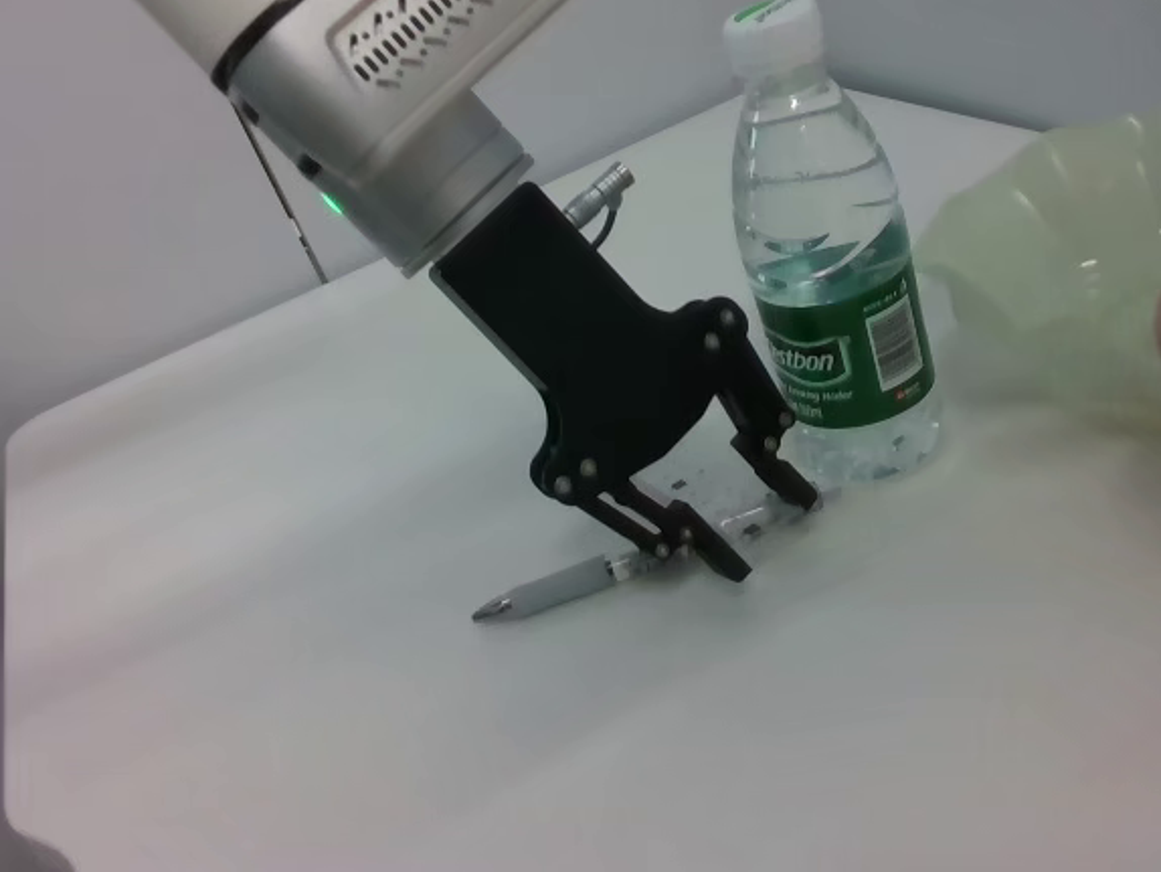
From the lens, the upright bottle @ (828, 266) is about 42 centimetres away.
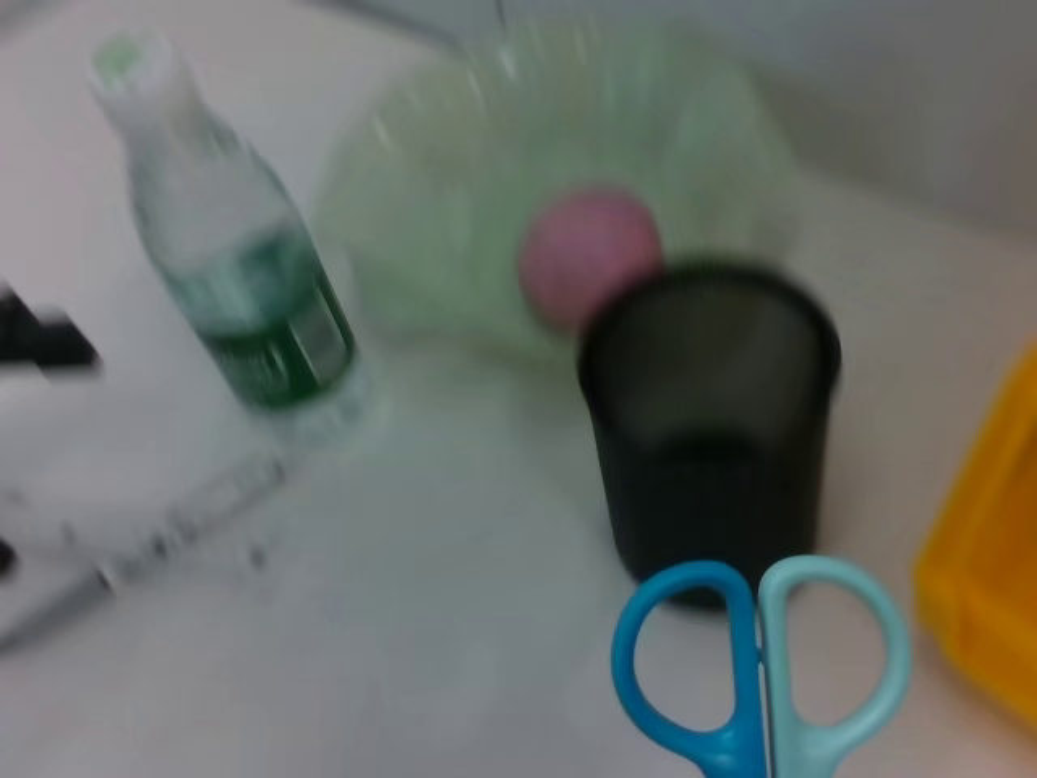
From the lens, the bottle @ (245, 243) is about 36 centimetres away.
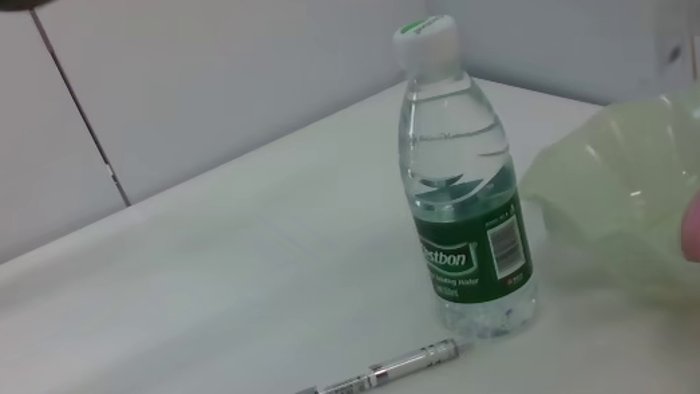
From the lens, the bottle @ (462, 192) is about 42 centimetres away.
